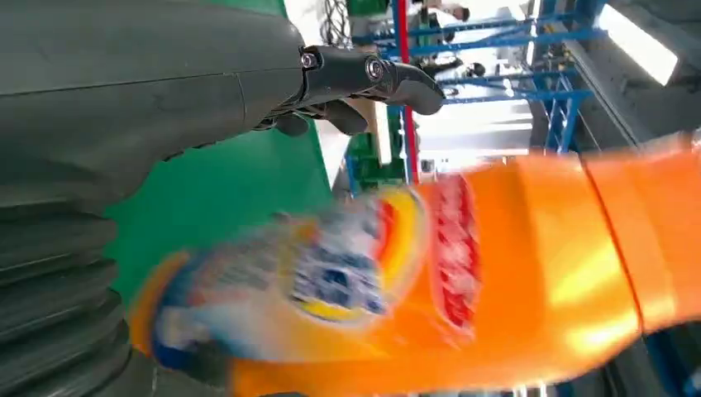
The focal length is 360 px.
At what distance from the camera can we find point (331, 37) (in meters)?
0.92

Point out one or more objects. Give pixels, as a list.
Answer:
- bottle (463,272)
